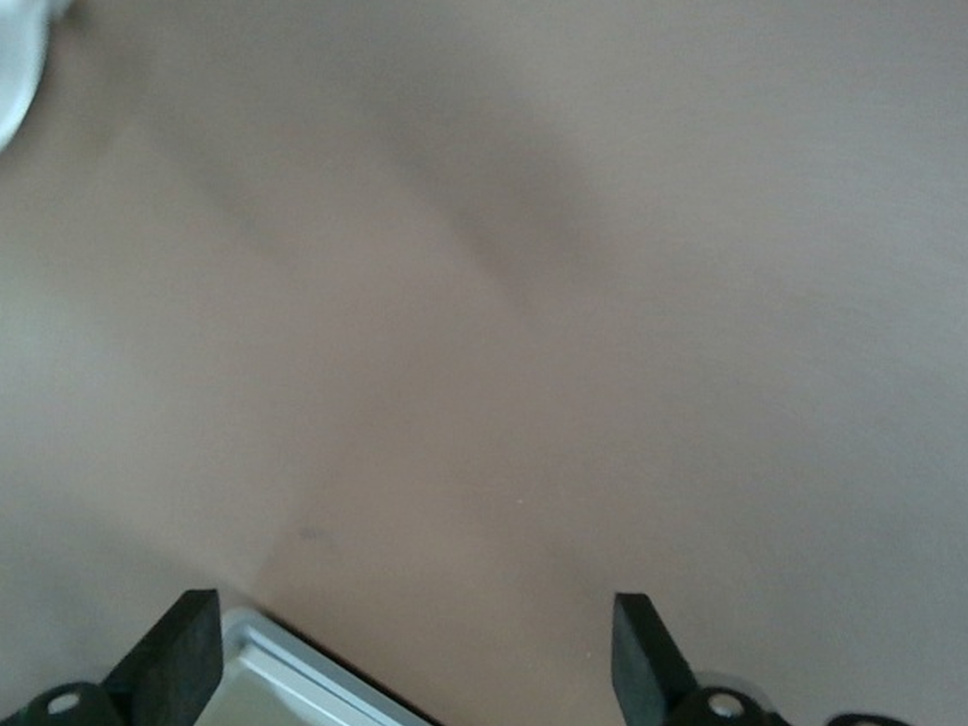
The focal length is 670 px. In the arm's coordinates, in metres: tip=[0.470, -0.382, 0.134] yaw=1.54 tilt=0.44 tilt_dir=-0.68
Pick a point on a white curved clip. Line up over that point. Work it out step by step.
White curved clip: at (12, 0)
Spot straight below the gripper: (522, 391)
Gap right in the image ≈ -0.203 m
Gap up in the image ≈ 0.154 m
Image right, in the arm's axes = (cos(yaw), sin(yaw)) = (cos(1.54), sin(1.54)) = (0.031, 1.000)
Image up, in the arm's axes = (-sin(yaw), cos(yaw)) = (-1.000, 0.031)
Move = gap right · image right + gap up · image up = -0.203 · (0.031, 1.000) + 0.154 · (-1.000, 0.031) = (-0.160, -0.198) m
New position = tip + move = (0.470, -0.382) + (-0.160, -0.198) = (0.310, -0.580) m
Distance to move = √((-0.160)² + (-0.198)²) = 0.255 m
Lined up already (within 0.02 m)? 0.255 ≥ 0.02, so no
